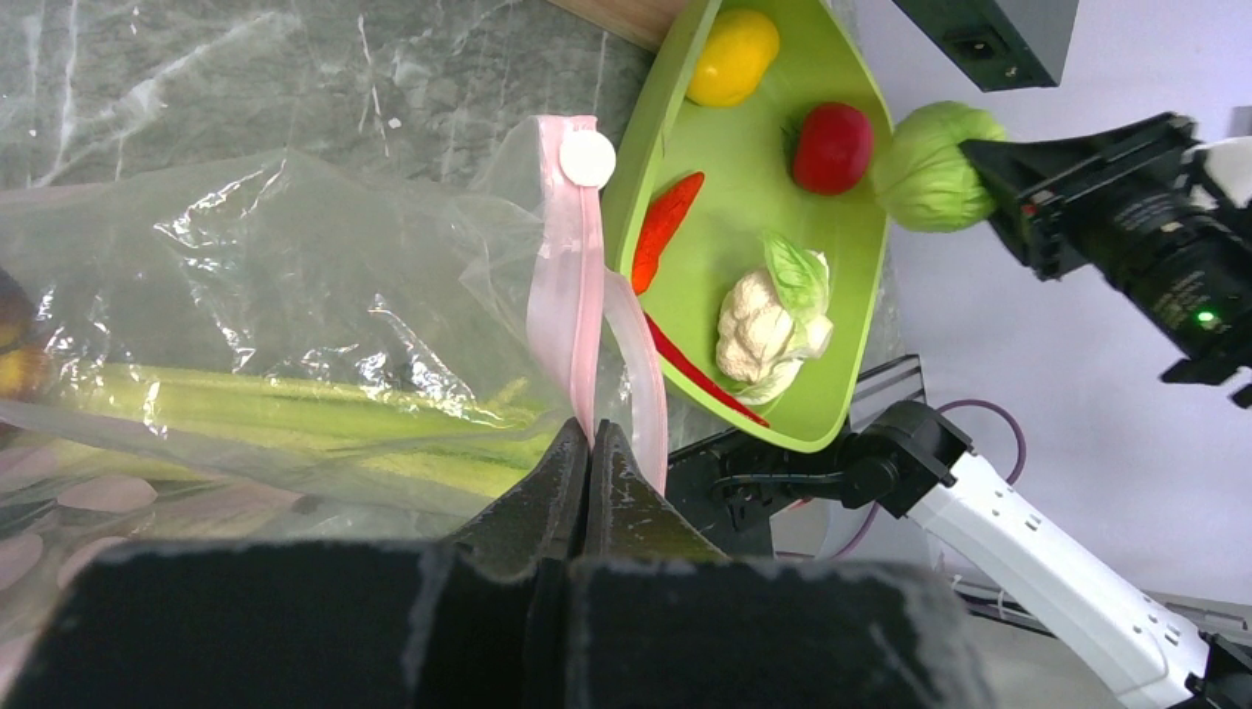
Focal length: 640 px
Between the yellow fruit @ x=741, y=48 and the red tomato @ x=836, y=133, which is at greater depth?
the red tomato
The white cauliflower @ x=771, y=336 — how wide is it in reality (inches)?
4.4 inches
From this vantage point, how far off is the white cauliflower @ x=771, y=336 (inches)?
18.8 inches
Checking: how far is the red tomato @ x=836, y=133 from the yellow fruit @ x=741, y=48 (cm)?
13.1 centimeters
